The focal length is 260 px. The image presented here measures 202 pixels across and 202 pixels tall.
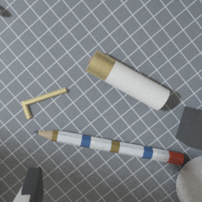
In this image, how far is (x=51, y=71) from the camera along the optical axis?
0.685 feet

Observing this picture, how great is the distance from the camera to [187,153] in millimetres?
226

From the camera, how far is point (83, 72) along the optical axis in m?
0.21

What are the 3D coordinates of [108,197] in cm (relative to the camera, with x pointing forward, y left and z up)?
(22.5, -0.6, -8.5)

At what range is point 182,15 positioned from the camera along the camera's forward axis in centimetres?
21.3

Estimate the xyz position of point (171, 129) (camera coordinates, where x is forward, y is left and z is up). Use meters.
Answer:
(0.222, -0.058, -0.024)

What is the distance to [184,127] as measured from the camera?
0.696ft

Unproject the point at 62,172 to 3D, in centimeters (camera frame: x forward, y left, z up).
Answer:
(21.9, 3.4, -6.3)

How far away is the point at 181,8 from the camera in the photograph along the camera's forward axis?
0.21 m

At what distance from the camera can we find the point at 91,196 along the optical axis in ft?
0.73

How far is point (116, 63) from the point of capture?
7.77 inches

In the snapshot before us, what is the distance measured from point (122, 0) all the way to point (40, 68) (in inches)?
3.28

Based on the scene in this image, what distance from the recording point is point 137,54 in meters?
0.21
